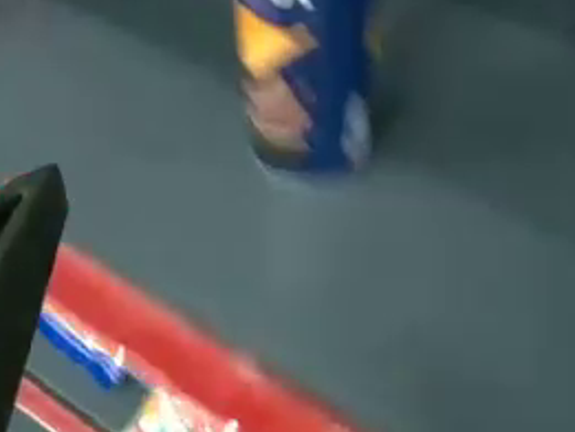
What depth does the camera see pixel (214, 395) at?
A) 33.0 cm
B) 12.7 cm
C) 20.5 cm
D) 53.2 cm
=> A)
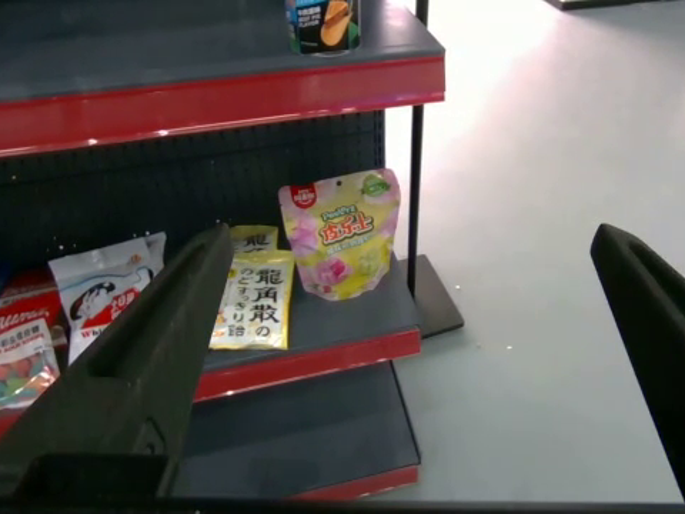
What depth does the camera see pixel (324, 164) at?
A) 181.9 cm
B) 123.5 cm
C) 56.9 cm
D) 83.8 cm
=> D)
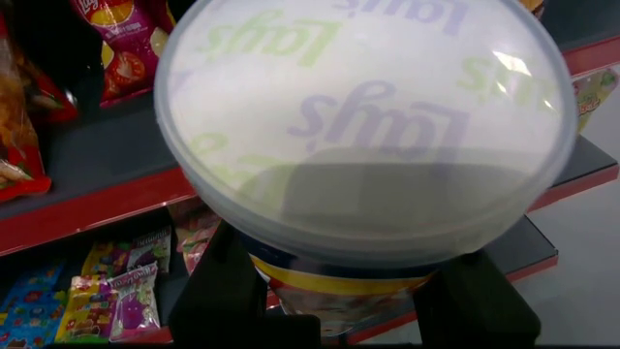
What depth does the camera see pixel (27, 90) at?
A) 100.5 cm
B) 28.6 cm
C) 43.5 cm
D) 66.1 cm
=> C)
